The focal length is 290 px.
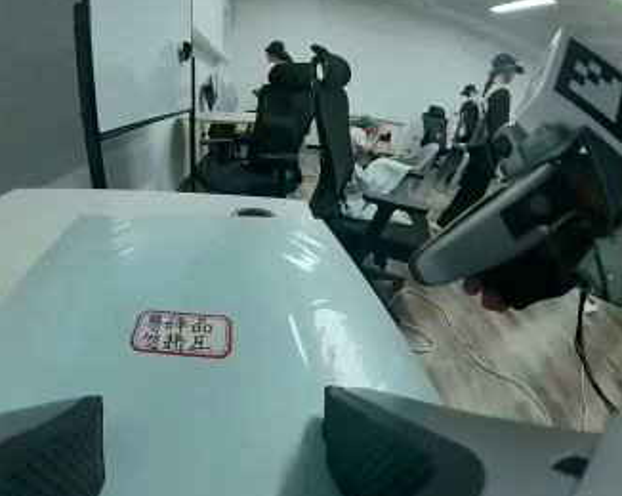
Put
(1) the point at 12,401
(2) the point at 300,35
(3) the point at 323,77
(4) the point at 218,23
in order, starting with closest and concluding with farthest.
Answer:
(1) the point at 12,401, (3) the point at 323,77, (4) the point at 218,23, (2) the point at 300,35

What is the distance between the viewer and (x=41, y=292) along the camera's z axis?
0.099 m

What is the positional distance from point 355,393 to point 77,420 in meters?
0.083

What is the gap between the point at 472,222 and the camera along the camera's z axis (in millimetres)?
162

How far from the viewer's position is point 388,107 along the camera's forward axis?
15.495ft

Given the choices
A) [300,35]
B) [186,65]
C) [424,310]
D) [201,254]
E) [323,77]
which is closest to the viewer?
[201,254]

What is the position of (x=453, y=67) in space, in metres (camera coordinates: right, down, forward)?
(2.592, -3.004, 4.613)

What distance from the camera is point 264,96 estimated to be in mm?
1818

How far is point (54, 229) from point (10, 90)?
0.626 meters

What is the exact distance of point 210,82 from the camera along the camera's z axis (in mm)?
2892

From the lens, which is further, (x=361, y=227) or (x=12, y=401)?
(x=361, y=227)

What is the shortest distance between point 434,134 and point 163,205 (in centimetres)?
506.1

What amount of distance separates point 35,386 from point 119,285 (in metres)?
0.061

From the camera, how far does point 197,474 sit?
0.073 m

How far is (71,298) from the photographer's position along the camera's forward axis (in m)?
0.103

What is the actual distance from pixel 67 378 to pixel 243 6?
17.488ft

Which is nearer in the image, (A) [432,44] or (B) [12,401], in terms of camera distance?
(B) [12,401]

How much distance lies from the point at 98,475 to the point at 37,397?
0.045 metres

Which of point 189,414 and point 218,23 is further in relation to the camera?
point 218,23

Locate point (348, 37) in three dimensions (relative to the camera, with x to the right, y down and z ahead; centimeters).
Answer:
(78.3, -332.0, 421.3)

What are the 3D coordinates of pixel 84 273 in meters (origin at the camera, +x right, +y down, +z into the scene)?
(-0.113, 0.013, 0.115)

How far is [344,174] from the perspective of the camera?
131.3 cm

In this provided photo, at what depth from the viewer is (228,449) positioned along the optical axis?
0.274ft
